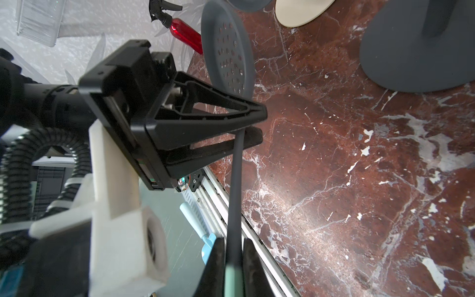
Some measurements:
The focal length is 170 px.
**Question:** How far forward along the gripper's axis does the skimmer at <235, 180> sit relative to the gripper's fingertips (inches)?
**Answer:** 1.0

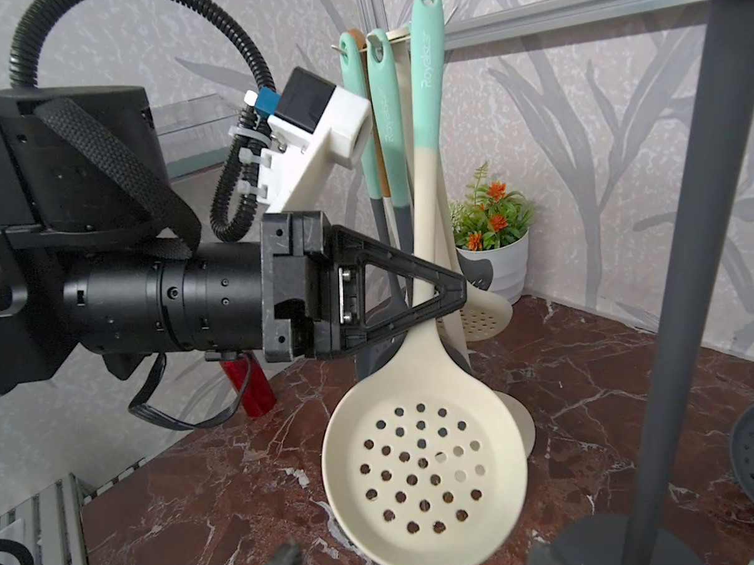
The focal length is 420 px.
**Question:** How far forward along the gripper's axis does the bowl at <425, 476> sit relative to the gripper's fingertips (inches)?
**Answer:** 3.8

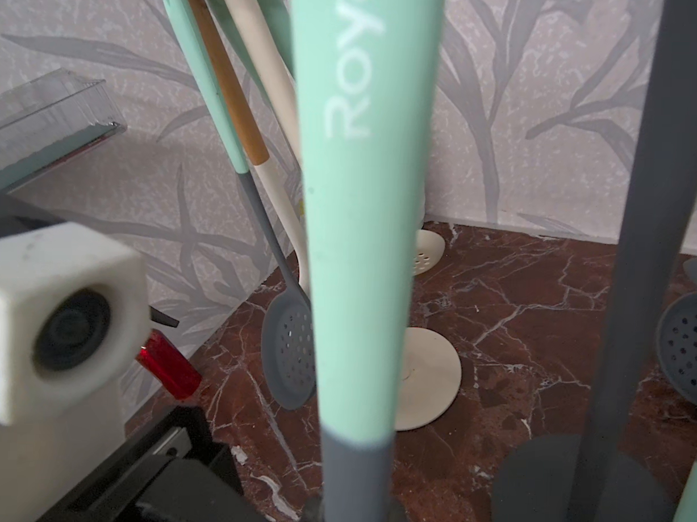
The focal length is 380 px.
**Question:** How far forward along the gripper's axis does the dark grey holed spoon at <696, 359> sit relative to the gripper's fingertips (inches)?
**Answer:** 8.8

